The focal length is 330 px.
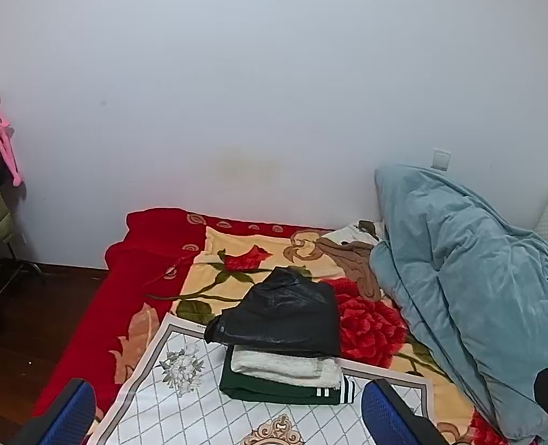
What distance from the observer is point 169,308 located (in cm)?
103.6

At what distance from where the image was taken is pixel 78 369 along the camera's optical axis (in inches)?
29.77

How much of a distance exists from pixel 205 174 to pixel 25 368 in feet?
3.935

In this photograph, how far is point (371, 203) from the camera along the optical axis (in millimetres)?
1452

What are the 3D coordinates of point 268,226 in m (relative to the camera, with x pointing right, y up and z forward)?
(-0.026, -0.018, 1.520)

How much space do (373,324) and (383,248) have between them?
31.9 cm

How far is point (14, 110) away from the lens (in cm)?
114.4

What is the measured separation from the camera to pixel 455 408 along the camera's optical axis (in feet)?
2.645

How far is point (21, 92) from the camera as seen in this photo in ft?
3.619

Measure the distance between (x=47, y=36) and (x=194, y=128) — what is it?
0.783 meters

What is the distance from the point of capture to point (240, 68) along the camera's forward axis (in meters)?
1.150

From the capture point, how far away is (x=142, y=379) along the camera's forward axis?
76.8 centimetres

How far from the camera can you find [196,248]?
1329 millimetres

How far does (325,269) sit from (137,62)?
109.9 cm

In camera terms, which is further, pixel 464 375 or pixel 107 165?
pixel 107 165

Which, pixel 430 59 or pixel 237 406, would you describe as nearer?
pixel 237 406

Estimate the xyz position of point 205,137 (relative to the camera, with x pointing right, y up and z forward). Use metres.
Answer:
(-0.267, 0.347, 1.297)

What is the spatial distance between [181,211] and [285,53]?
830 millimetres

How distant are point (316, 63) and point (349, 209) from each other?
65.3cm

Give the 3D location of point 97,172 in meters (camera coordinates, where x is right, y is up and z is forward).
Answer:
(-0.787, 0.254, 1.354)

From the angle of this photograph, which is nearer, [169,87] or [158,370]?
[158,370]
